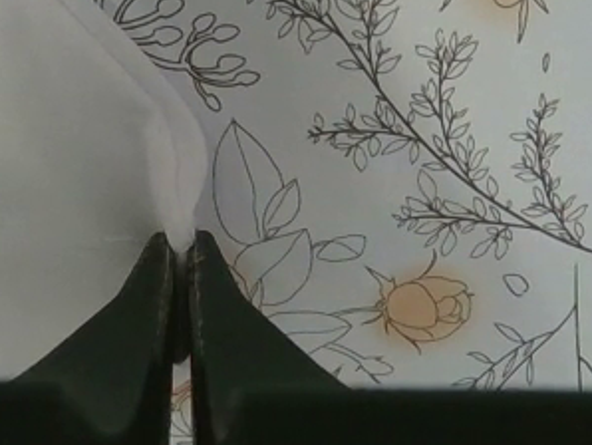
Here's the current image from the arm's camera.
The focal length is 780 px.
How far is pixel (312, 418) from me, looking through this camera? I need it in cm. 3.4 cm
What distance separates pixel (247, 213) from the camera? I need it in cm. 15.4 cm
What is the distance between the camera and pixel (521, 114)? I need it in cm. 15.8 cm
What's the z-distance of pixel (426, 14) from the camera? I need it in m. 0.145 m
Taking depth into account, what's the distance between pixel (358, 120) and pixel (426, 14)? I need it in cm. 2.3 cm
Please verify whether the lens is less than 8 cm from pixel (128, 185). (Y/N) N
